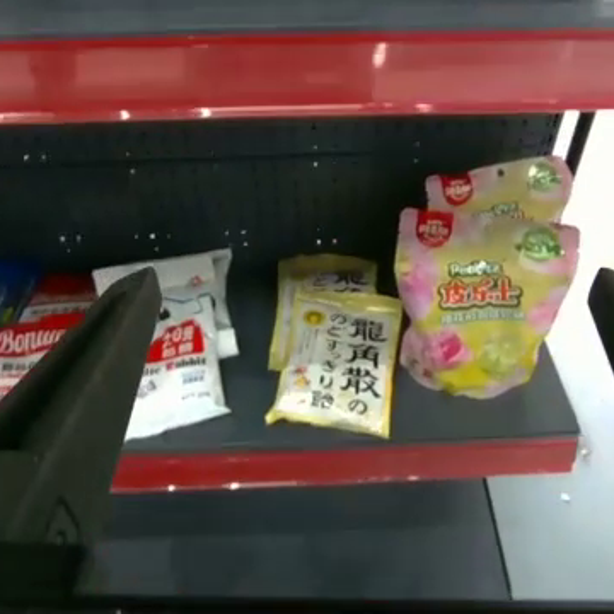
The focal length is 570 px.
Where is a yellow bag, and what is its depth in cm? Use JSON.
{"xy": [343, 331], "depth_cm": 66.6}
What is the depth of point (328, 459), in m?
0.594
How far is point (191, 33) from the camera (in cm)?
28.5
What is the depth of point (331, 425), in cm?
59.6
